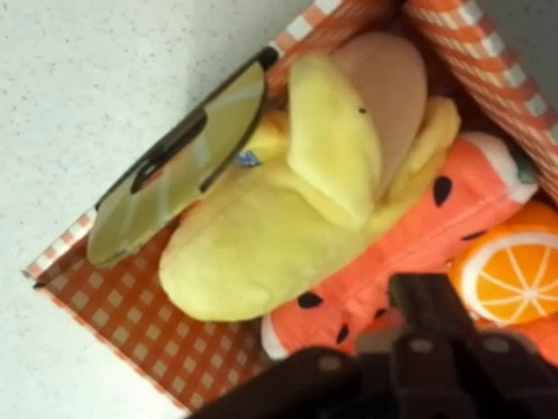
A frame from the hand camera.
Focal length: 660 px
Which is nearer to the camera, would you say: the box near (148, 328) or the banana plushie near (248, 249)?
the banana plushie
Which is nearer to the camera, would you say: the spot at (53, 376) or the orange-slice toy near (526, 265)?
the orange-slice toy near (526, 265)
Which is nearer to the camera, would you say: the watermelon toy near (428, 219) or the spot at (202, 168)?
the spot at (202, 168)
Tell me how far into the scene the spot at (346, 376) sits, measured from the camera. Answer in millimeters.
116 millimeters
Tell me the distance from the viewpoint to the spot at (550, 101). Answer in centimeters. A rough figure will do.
27 centimeters
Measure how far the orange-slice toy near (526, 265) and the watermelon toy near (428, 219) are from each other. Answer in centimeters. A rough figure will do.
5 centimeters
